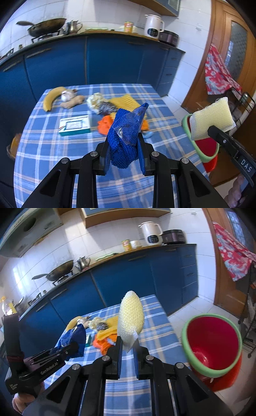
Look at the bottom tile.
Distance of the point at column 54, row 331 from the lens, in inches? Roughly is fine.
27 in

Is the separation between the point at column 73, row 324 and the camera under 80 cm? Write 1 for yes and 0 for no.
1

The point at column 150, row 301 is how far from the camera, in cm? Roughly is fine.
47 cm

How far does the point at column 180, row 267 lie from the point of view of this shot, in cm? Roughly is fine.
86 cm

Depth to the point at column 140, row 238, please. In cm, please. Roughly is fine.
104 cm

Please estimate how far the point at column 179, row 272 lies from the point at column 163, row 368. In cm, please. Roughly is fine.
110 cm

